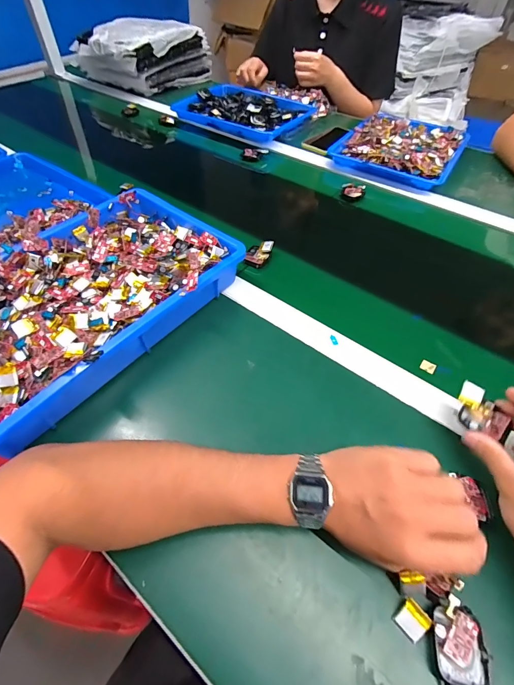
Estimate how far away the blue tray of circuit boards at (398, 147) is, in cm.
76.1
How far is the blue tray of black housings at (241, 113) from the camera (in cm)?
91.2
